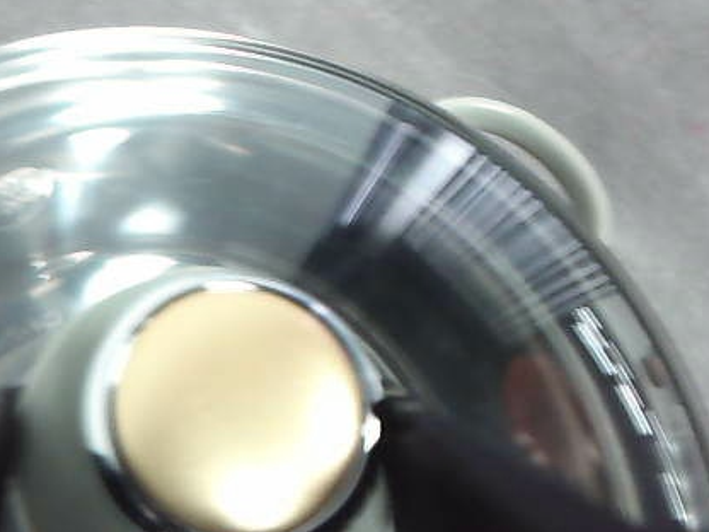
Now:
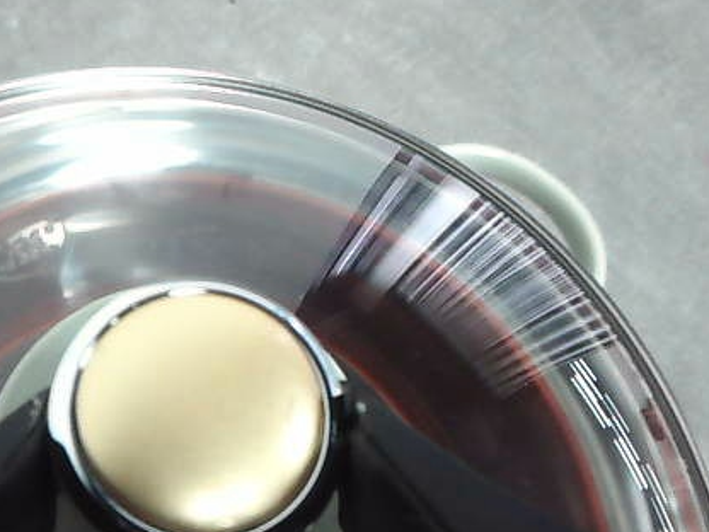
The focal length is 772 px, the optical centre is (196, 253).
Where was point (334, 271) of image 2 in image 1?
[340, 220]
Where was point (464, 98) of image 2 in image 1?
[452, 57]
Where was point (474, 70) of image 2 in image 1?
[463, 30]
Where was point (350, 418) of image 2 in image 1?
on the gripper
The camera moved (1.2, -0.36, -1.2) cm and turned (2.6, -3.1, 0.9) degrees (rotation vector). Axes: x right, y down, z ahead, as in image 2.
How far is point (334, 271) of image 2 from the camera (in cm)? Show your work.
Match in image 1: (340, 220)
Lens distortion: small
Without the rotation = (340, 220) rotated by (-2.6, 3.1, -0.9) degrees = (383, 252)
Disparity in x = 383 - 334 = 49 px
Pixels from centre = 383 - 196 = 187 px
Depth = (focal length * move right - pixels from centre * move ahead) / disparity = (772 * 1.2 - 187 * (-1.2)) / 49 = (926.4 - (-224.4)) / 49 = 1150.8 / 49 = 23.5 cm
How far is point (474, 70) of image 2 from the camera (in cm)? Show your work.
Match in image 1: (463, 30)
Lens distortion: small
Without the rotation = (463, 30) rotated by (-2.6, 3.1, -0.9) degrees = (504, 59)
Disparity in x = 504 - 474 = 30 px
Pixels from centre = 504 - 196 = 308 px
Depth = (focal length * move right - pixels from centre * move ahead) / disparity = (772 * 1.2 - 308 * (-1.2)) / 30 = (926.4 - (-369.6)) / 30 = 1296 / 30 = 43.2 cm
